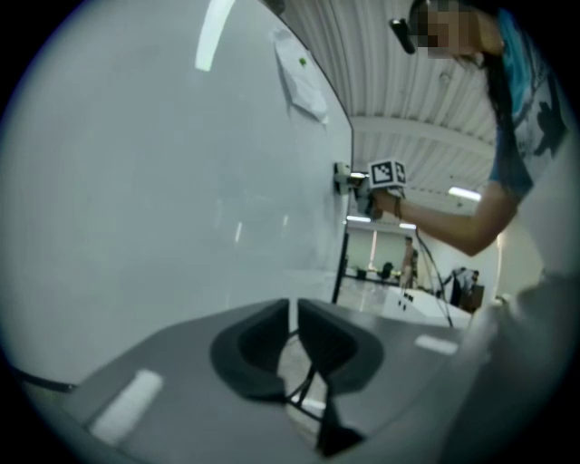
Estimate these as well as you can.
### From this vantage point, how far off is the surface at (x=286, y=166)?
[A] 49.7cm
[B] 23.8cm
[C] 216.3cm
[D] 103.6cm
[B] 23.8cm

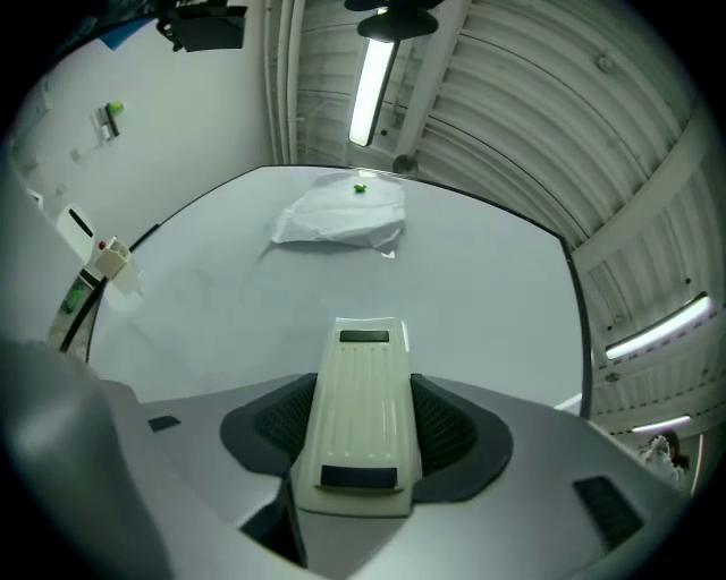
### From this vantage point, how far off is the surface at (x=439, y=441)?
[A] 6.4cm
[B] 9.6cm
[A] 6.4cm

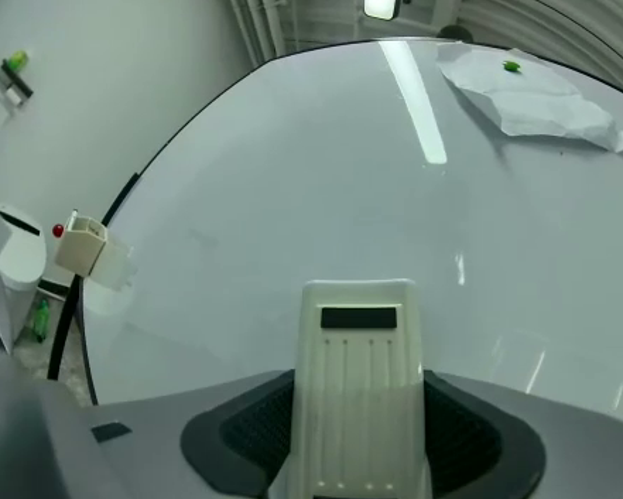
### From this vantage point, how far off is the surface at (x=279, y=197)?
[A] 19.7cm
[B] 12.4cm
[A] 19.7cm

